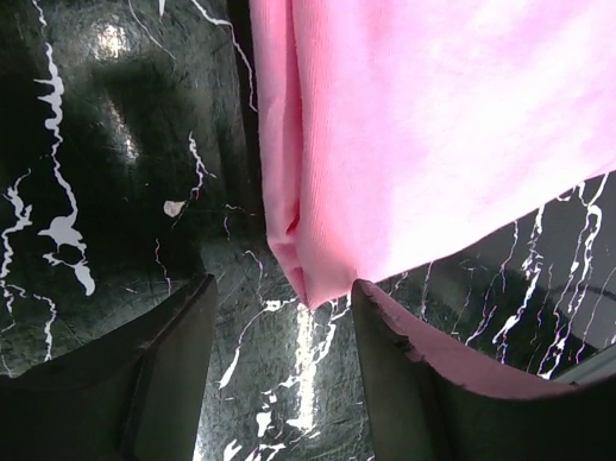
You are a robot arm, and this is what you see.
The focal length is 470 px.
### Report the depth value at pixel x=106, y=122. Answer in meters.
roughly 0.120 meters

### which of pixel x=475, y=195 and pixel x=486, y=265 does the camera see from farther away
pixel x=486, y=265

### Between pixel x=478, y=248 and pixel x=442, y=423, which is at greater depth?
pixel x=478, y=248

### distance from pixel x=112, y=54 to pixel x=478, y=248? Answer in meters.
roughly 0.184 meters

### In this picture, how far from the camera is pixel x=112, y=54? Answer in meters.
roughly 0.114 meters

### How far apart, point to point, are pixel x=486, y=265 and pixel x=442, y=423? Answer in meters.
roughly 0.188 meters

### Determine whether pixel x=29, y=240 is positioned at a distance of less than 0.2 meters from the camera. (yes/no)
yes

